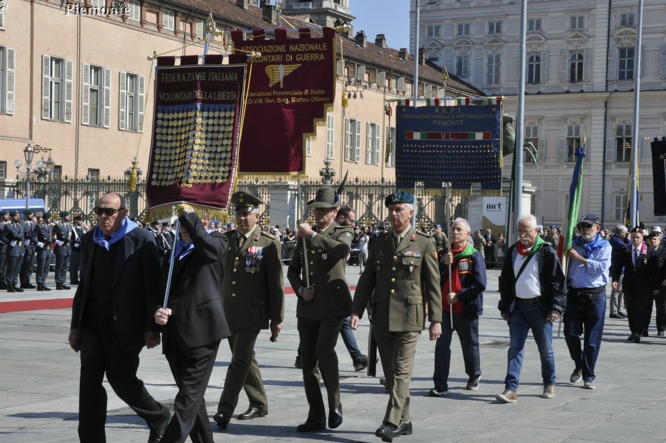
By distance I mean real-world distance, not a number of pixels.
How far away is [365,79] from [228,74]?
47.4 meters

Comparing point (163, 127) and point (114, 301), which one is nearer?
point (114, 301)

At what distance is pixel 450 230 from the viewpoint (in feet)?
31.4

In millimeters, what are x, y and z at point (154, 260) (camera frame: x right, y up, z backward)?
(-1197, -262, -6507)

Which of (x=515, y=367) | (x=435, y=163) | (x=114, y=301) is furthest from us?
(x=435, y=163)

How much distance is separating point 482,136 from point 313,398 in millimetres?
11395

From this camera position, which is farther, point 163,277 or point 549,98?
point 549,98

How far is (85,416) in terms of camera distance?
6.37m

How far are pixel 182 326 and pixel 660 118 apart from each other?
56606mm

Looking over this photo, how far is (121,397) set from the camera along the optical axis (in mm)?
6597

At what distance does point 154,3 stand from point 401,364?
1441 inches

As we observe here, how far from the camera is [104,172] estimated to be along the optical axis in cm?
3972

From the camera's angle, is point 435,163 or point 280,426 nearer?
point 280,426

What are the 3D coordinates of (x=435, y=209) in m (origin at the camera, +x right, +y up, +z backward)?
(3.77, 0.43, -35.72)

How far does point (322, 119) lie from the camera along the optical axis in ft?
38.6

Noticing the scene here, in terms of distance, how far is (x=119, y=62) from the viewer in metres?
40.1

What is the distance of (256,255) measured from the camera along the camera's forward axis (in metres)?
7.88

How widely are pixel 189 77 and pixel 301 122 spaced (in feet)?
9.91

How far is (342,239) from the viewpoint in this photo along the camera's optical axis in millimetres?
8952

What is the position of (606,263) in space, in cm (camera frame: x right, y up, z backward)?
(294, -45, -1033)

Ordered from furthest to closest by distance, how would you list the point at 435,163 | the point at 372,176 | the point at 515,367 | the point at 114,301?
the point at 372,176 → the point at 435,163 → the point at 515,367 → the point at 114,301

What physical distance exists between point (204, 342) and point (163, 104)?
3.14 metres

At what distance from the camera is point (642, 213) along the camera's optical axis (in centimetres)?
5689
